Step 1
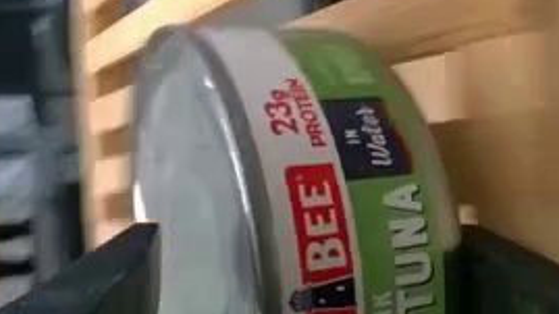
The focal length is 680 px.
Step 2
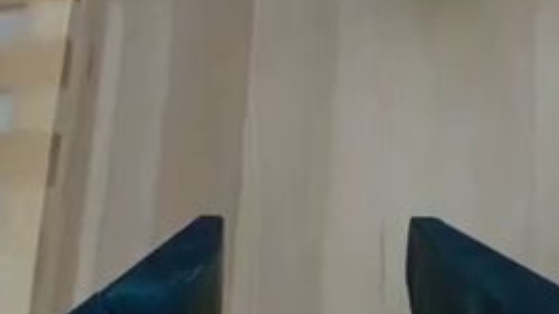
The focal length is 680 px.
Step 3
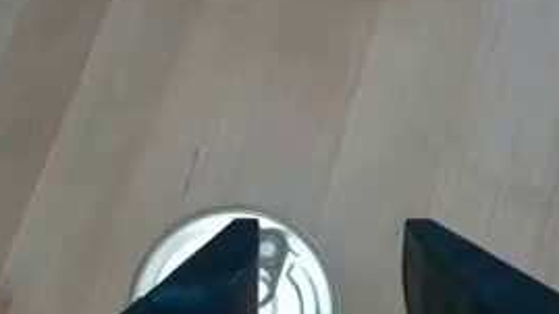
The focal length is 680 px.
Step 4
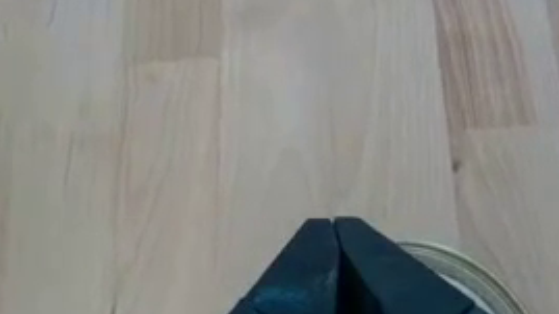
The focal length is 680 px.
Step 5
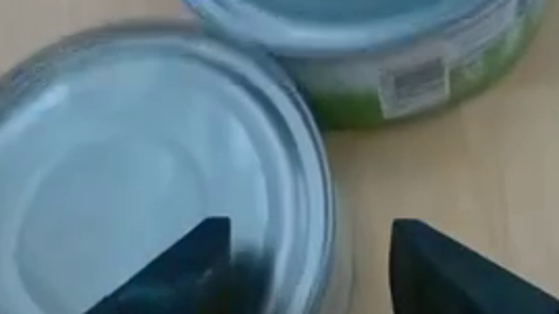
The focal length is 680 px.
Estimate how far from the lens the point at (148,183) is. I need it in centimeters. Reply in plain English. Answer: Depth: 12.2 centimetres.
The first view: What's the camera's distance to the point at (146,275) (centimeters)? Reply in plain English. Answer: 8.1 centimetres, roughly.
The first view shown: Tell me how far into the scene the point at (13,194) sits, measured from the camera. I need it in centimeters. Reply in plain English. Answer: About 281.5 centimetres from the camera.
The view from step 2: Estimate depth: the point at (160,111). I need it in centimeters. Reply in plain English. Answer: 36.7 centimetres or so.
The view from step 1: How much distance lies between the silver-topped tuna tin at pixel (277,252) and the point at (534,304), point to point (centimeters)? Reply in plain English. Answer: Just about 3.2 centimetres.
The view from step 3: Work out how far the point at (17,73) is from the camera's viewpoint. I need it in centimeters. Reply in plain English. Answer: 34.6 centimetres from the camera.
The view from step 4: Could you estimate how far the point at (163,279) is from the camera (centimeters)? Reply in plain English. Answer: It's roughly 26.6 centimetres from the lens.
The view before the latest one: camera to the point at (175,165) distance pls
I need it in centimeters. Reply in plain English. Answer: Its depth is about 28.2 centimetres.
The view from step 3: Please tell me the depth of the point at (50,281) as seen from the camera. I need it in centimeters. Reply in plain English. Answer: Maybe 31.5 centimetres.
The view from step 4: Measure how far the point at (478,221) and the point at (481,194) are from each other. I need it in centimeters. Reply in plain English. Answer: Estimated: 1.1 centimetres.
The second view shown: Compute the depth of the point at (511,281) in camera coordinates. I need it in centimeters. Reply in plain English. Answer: Roughly 8.2 centimetres.
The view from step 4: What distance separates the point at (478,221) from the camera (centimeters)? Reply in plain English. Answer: Looks like 25.9 centimetres.
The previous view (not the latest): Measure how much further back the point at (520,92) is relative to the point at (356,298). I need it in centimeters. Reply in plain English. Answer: 19.1 centimetres, approximately.
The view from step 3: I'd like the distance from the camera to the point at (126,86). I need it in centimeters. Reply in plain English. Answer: About 34.0 centimetres from the camera.
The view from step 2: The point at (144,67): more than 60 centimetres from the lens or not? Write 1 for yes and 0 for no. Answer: 0
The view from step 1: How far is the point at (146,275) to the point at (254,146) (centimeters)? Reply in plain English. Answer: About 2.4 centimetres.
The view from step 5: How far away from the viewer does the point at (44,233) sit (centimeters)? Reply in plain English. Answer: I'd estimate 12.2 centimetres.
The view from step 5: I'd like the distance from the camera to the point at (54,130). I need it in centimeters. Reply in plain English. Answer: Approximately 13.0 centimetres.
